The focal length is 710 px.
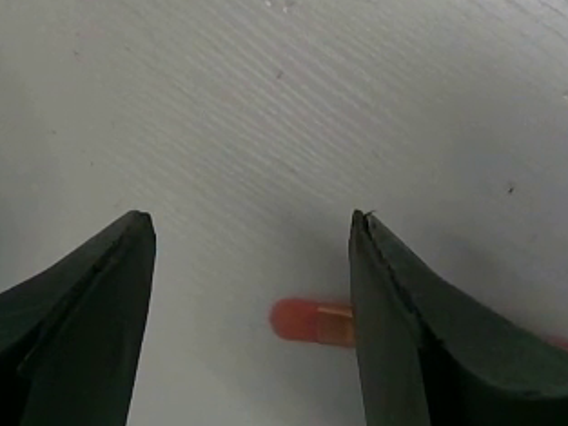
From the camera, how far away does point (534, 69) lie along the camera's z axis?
0.21 m

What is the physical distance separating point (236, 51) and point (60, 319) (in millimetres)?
159

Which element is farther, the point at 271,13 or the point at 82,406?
the point at 271,13

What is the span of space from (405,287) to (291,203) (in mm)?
141

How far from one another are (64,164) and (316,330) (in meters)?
0.11

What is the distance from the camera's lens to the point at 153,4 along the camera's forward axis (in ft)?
0.78

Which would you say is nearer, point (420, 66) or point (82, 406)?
point (82, 406)

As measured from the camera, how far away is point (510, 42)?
8.18 inches

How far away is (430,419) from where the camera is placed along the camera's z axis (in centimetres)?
7.3

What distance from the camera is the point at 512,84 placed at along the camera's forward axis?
211 millimetres

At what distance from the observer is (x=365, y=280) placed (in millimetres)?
123

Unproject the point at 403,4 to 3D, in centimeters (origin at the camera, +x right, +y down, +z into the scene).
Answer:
(3.7, -6.4, 21.4)

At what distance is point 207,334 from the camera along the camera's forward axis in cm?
26.4

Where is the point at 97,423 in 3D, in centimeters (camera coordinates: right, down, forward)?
(-2.8, 3.1, 10.8)

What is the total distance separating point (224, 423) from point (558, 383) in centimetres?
21.8

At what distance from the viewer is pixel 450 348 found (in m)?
0.08

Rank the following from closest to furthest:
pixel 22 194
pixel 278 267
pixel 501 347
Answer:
pixel 501 347
pixel 278 267
pixel 22 194

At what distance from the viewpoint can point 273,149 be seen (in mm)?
239

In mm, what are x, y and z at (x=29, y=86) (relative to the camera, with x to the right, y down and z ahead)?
(-95, -48, 261)

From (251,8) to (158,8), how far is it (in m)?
0.03

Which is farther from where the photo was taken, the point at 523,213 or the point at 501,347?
the point at 523,213

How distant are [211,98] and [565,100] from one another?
0.371 feet

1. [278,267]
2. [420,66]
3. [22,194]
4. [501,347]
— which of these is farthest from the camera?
[22,194]
